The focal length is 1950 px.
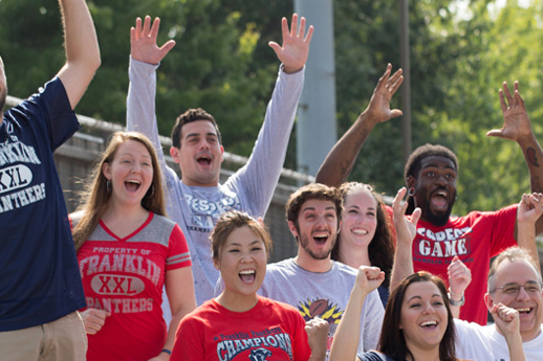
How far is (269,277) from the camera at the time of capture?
9153 millimetres

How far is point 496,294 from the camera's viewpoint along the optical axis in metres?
9.26

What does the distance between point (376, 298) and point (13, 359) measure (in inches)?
93.3

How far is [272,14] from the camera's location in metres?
43.1

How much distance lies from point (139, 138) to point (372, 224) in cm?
155

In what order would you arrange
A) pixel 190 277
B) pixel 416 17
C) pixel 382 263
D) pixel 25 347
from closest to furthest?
1. pixel 25 347
2. pixel 190 277
3. pixel 382 263
4. pixel 416 17

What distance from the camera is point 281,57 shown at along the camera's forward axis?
36.1 feet

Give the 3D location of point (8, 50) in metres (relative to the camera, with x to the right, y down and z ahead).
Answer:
(-4.53, -2.24, 33.77)

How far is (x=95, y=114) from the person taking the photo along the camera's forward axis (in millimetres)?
34151

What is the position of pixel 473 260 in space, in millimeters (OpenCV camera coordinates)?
(1148, 453, 11099)

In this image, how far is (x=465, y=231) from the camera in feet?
36.9

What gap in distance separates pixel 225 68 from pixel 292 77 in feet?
92.8

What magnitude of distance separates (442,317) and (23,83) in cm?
2524

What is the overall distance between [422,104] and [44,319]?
117ft

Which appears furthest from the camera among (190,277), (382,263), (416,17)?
(416,17)

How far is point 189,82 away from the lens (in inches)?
1494

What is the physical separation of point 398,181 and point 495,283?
100 ft

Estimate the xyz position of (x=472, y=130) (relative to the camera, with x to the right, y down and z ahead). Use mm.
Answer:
(5004, -1255, 48639)

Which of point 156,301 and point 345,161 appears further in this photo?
point 345,161

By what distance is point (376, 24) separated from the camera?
4263 centimetres

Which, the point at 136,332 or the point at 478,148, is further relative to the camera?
the point at 478,148

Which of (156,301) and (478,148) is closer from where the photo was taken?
(156,301)

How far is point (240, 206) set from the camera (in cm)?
1042
